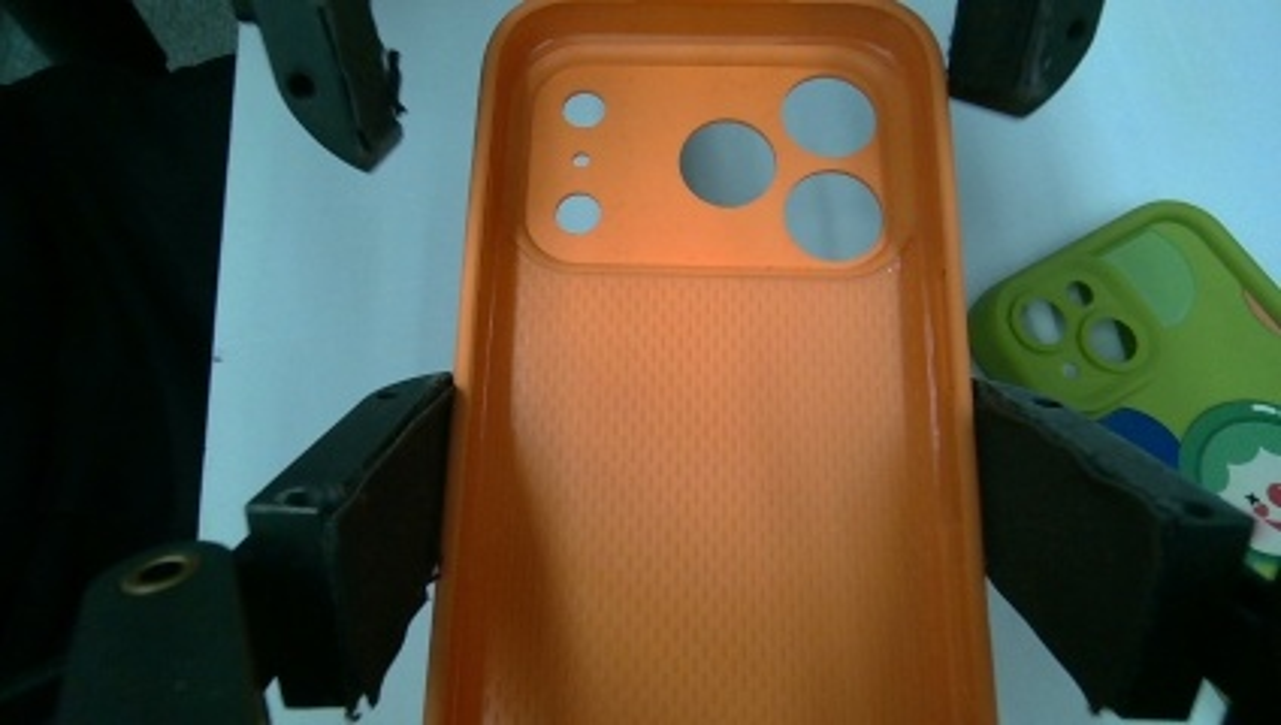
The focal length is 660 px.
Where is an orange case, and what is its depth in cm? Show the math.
Position in the image: (714, 566)
Endpoints: (457, 362), (965, 362)
Span in the image = 965 − 457 = 508 px
Actual span ≈ 6.8 cm
Distance from the camera = focal length × actual span ÷ span in the image = 660 × 6.8 ÷ 508 = 8.8 cm
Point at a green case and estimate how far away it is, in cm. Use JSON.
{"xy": [1131, 327], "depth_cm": 16.8}
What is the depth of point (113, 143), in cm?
25.7
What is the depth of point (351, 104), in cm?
8.6
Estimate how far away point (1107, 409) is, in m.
0.163
